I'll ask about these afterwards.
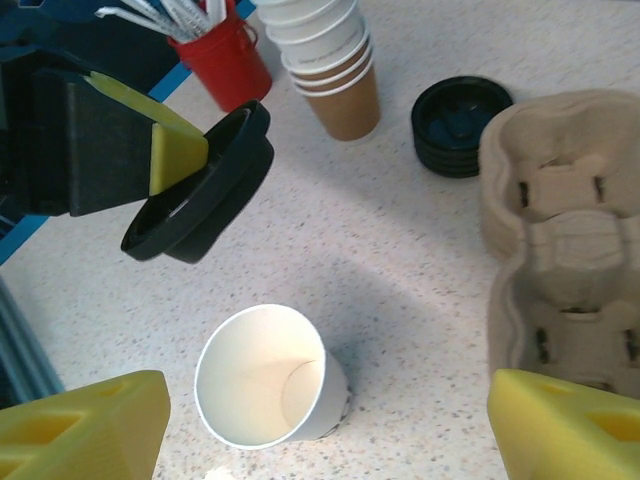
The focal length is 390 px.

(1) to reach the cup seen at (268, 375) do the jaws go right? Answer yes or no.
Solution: No
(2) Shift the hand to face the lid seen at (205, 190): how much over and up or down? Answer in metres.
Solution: left by 0.043 and up by 0.027
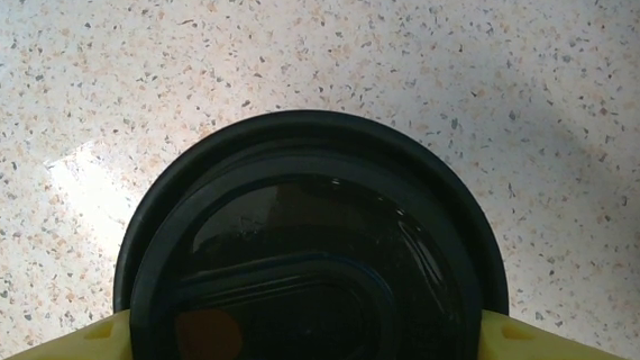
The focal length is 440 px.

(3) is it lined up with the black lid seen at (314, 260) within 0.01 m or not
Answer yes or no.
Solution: No
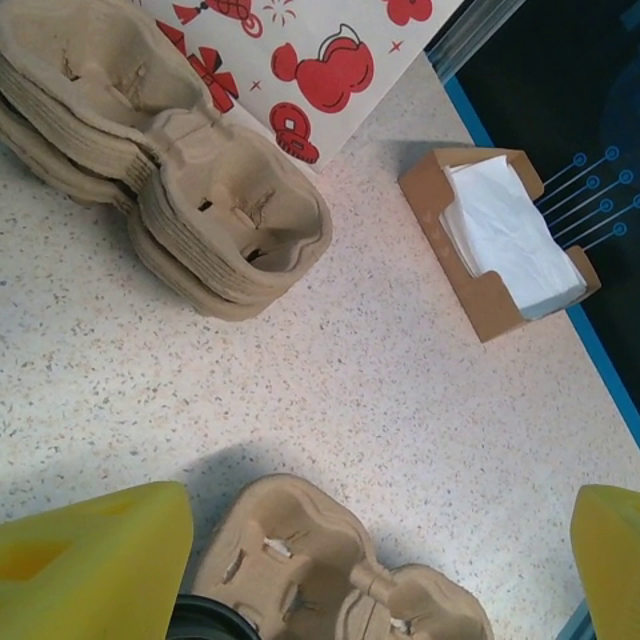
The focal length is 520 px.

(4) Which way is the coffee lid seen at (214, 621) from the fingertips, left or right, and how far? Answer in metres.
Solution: left by 0.061
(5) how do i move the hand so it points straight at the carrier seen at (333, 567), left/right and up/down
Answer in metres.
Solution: left by 0.029 and down by 0.217
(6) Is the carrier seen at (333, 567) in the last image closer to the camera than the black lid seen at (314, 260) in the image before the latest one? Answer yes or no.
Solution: No
